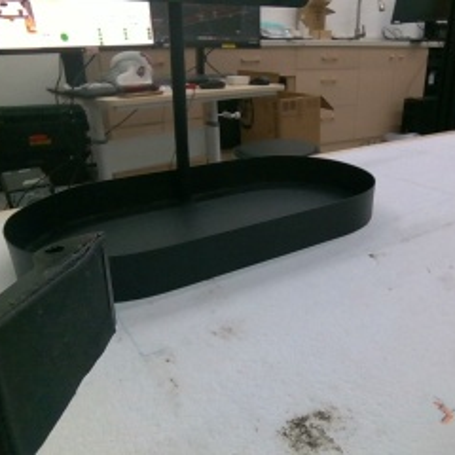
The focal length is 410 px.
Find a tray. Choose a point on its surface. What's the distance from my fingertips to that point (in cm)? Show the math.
Where the fingertips would meet: pixel (302, 254), depth: about 11.4 cm
Tray: pixel (198, 222), depth: about 35.2 cm
Forward = object depth - fingertip depth = 35.2 - 11.4 = 23.8 cm
Right of the fingertips: about -6.9 cm
Down from the fingertips: about -1.2 cm
Straight-line distance = sqrt(forward^2 + right^2 + down^2) = sqrt(23.8^2 + (-6.9)^2 + (-1.2)^2) = 24.8 cm
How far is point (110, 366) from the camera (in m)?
0.191
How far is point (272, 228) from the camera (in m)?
0.278
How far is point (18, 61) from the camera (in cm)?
247.3
